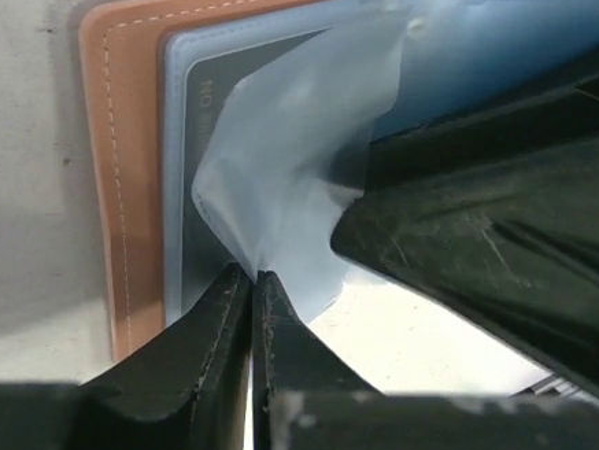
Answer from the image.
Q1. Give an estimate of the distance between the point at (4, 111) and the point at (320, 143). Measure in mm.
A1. Looks like 70 mm.

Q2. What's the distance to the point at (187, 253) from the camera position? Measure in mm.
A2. About 142 mm from the camera.

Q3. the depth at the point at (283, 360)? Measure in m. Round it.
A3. The depth is 0.09 m.

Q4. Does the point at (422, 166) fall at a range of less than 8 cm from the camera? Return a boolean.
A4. false

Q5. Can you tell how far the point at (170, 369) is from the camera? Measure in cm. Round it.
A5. Approximately 8 cm.

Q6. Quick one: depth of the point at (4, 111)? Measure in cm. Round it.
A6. 10 cm.

